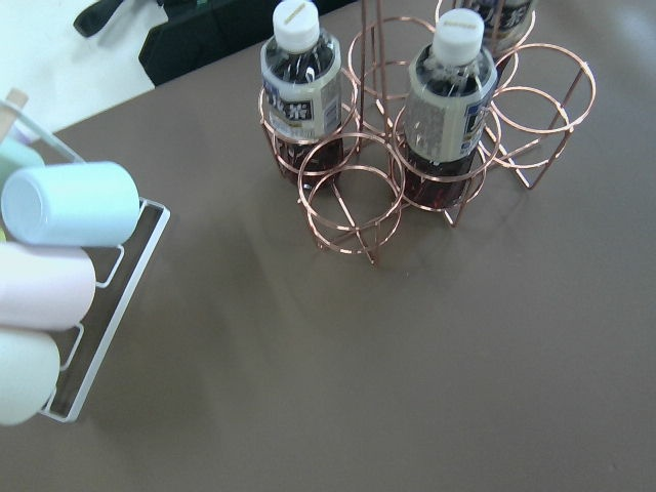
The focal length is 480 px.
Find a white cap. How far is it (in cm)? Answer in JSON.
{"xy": [294, 15], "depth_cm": 31.4}
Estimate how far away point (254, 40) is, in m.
0.604
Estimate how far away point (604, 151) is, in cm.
49.2
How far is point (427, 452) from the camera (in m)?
0.421
